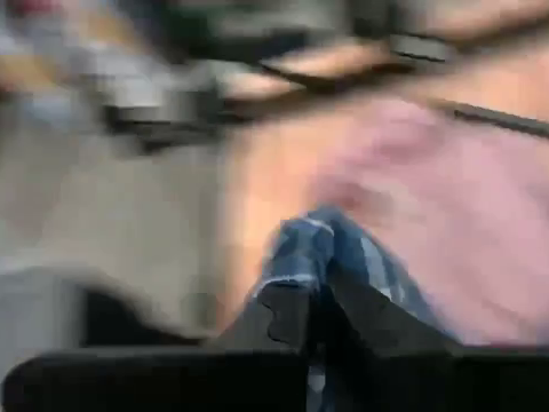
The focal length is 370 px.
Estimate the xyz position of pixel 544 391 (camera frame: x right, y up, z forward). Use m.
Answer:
(0.027, -0.018, 0.036)

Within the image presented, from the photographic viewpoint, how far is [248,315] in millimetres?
67

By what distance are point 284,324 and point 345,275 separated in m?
0.029

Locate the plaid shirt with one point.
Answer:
(309, 245)

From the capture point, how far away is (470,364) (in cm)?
3.6

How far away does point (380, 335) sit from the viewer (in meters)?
0.061

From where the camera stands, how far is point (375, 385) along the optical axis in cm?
5.9

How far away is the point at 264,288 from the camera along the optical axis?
0.080 meters

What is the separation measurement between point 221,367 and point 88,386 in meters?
0.013

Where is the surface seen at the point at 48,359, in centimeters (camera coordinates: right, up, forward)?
(-2.1, -1.4, 3.5)

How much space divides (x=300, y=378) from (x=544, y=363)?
2.4 cm

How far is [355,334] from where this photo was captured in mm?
66

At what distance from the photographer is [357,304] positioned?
72 mm

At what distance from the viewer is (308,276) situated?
8.4 cm
